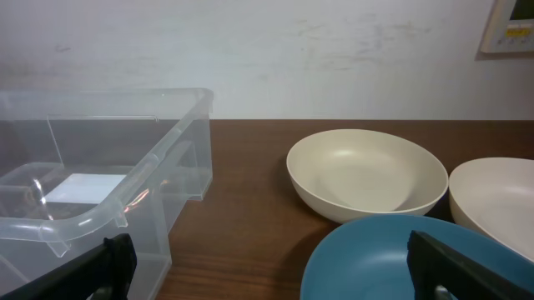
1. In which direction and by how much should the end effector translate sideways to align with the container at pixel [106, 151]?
Left 264 mm.
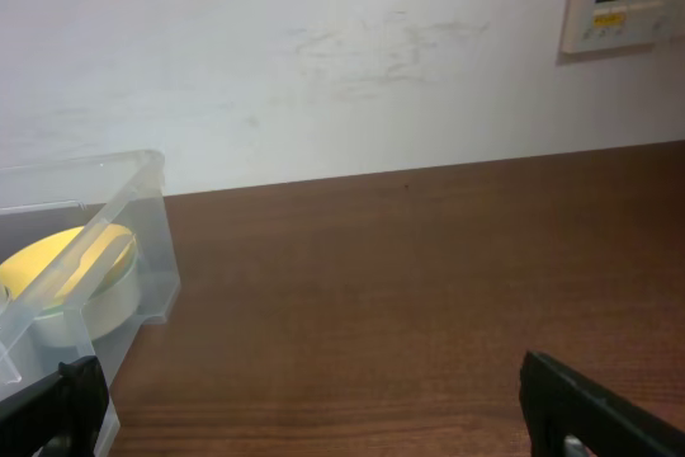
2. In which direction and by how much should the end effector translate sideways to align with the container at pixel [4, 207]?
Left 299 mm.
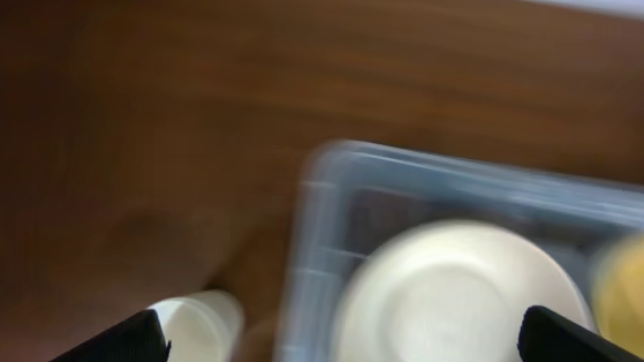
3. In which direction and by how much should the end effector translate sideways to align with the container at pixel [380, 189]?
Right 33 mm.
